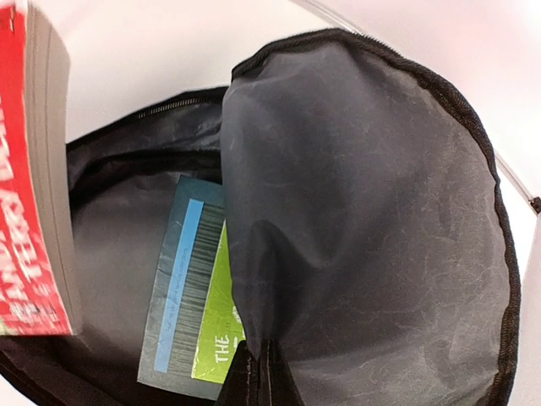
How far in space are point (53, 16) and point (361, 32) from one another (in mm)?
445

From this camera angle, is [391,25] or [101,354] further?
[391,25]

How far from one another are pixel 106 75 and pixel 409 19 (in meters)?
0.391

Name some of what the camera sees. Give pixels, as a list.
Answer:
- green book (218, 326)

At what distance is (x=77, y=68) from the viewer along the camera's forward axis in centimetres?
27.2

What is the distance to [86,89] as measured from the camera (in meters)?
0.271

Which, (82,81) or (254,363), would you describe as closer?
(254,363)

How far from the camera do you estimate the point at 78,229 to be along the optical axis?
0.742 ft

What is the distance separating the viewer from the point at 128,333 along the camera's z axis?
0.216m

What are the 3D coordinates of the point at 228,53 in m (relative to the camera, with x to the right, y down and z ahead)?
(-0.041, -0.174, 0.306)

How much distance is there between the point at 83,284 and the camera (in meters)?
0.219

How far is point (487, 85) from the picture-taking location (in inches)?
12.08

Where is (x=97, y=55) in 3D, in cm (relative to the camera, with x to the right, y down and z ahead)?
(-20.0, -17.8, 27.9)

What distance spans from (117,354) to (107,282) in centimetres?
6.6

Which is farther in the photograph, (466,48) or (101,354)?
(466,48)

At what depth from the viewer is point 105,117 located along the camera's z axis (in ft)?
0.888

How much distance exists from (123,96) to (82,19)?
15.7cm

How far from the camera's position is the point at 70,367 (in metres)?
0.200
